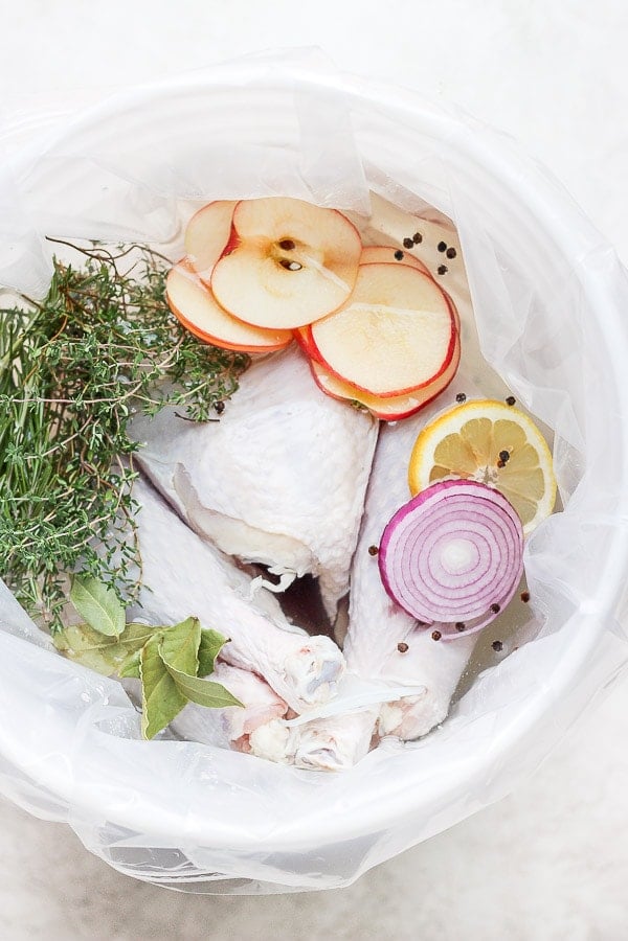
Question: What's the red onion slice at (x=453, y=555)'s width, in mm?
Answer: Edge to edge, the red onion slice at (x=453, y=555) spans 73 millimeters.

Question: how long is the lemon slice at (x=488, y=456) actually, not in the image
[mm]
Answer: In real life, the lemon slice at (x=488, y=456) is about 69 millimeters long.

